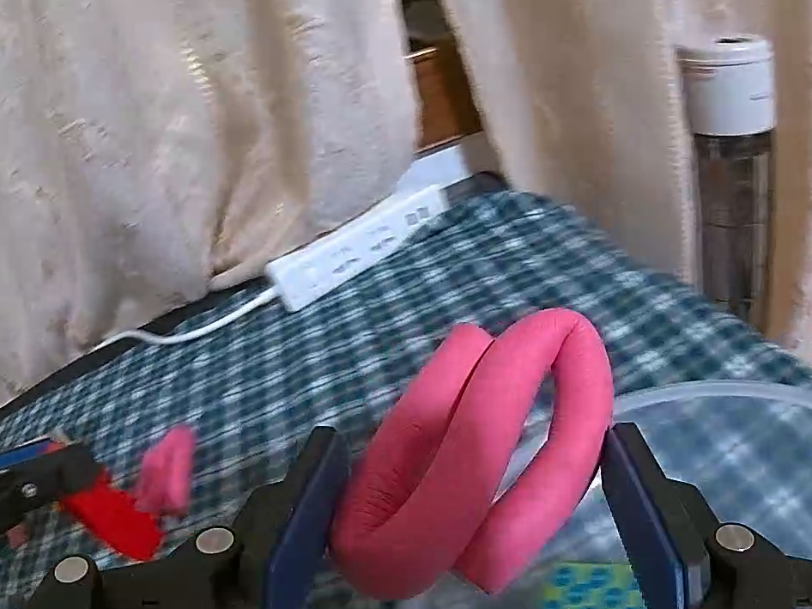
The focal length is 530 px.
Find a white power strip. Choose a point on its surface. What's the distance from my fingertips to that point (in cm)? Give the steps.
Where the fingertips would meet: at (483, 443), depth ≈ 12.9 cm
White power strip: at (311, 271), depth ≈ 45.9 cm
Forward = object depth − fingertip depth = 45.9 − 12.9 = 33.0 cm
Right of the fingertips ≈ -15.2 cm
Down from the fingertips ≈ -5.9 cm
Straight-line distance = √(forward² + right² + down²) = √(33.0² + (-15.2)² + (-5.9)²) = 36.8 cm
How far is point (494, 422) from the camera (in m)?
0.110
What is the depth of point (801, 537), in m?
0.180
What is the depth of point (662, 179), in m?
0.515
